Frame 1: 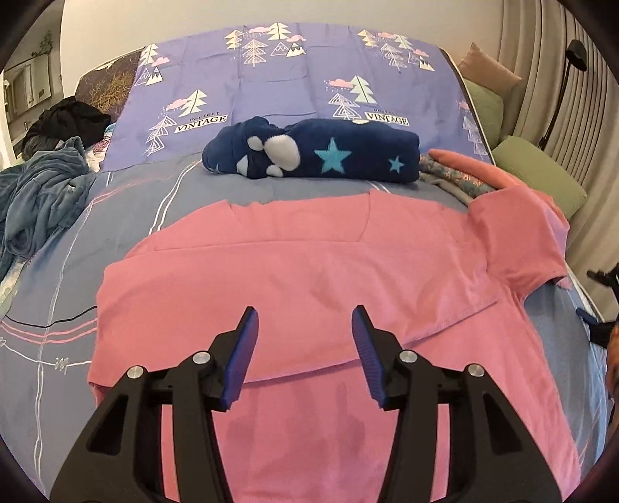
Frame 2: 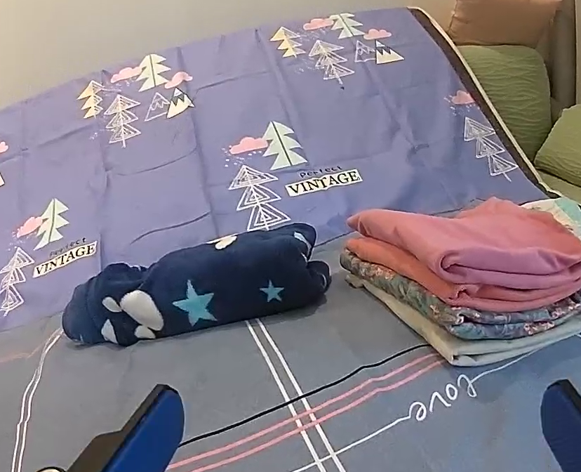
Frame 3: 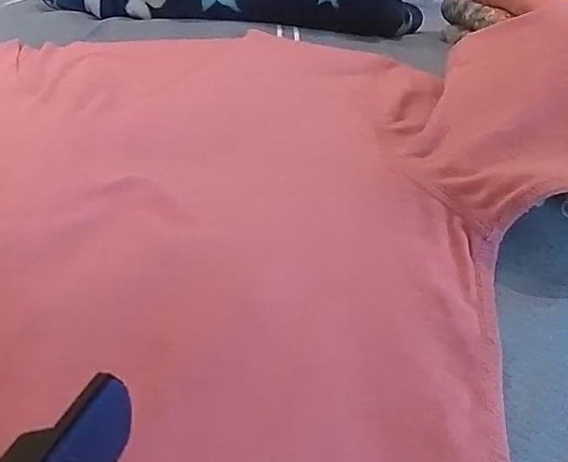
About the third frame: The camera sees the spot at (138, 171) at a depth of 25.6cm.
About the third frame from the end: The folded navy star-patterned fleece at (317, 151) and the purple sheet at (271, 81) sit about 54.2cm from each other.
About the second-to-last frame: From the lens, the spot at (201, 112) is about 105.0cm away.
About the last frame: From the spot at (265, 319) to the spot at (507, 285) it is 10.3cm.
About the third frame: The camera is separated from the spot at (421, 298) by 20.2cm.
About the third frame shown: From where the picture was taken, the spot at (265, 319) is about 19.4cm away.
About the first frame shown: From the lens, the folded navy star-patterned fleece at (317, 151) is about 32.9cm away.
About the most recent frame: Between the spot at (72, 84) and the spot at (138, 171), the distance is 10.6cm.
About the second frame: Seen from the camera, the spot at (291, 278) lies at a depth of 50.2cm.
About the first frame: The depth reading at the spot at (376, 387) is 7.1cm.
